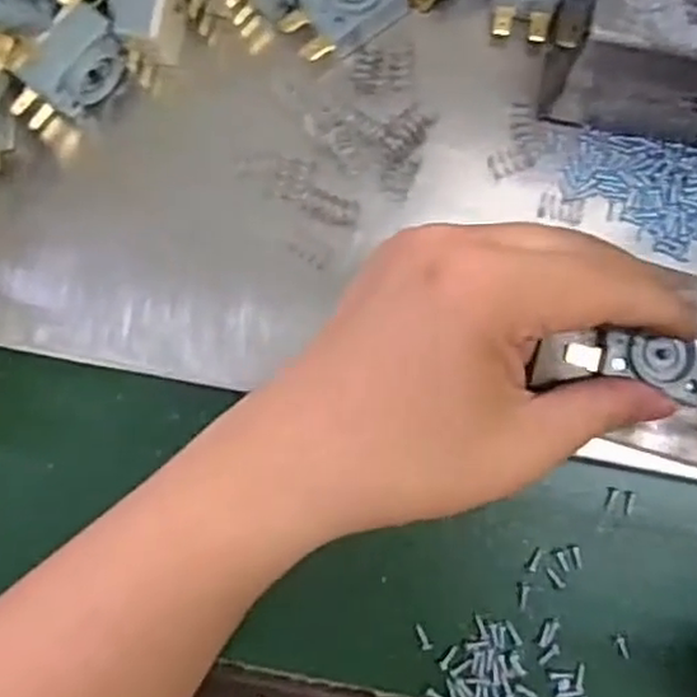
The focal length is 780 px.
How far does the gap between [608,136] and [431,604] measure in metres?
0.198

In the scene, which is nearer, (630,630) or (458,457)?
(458,457)

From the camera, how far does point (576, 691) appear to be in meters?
0.312

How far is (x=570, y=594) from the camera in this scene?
12.35 inches

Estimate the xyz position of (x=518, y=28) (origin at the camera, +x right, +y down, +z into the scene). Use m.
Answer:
(0.069, -0.131, 0.303)

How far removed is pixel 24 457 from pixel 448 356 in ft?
0.645

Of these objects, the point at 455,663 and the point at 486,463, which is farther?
the point at 455,663

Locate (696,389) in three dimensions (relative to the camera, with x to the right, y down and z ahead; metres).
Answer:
(0.118, 0.014, 0.259)

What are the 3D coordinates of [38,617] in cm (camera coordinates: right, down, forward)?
(-9.2, 8.0, 25.8)

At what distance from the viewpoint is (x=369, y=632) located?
321mm

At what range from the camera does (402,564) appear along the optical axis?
0.322 m

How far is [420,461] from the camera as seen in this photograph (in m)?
0.228

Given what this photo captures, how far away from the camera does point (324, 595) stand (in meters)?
0.326

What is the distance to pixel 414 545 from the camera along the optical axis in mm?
322

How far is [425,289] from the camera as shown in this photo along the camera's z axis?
218 mm

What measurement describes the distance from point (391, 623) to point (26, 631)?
0.131 m

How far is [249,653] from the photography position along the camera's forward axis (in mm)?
326

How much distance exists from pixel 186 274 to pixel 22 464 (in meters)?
0.102

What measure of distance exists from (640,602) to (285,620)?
14.0 centimetres

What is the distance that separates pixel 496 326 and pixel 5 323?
0.196 meters

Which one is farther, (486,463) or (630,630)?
(630,630)
